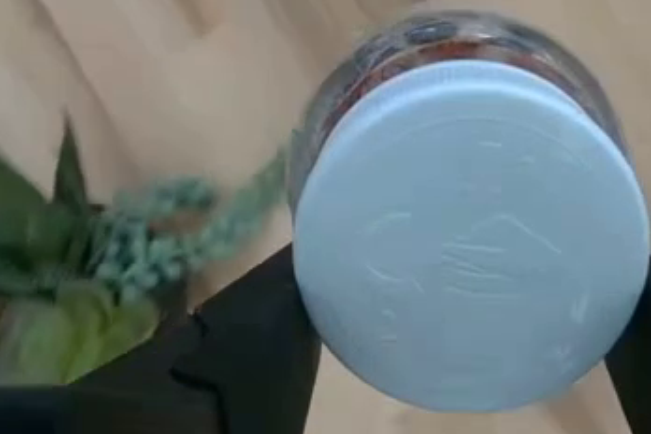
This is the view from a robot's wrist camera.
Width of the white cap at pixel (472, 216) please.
Roughly 4.9 cm.
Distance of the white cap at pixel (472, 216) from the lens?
8.2 cm, roughly.
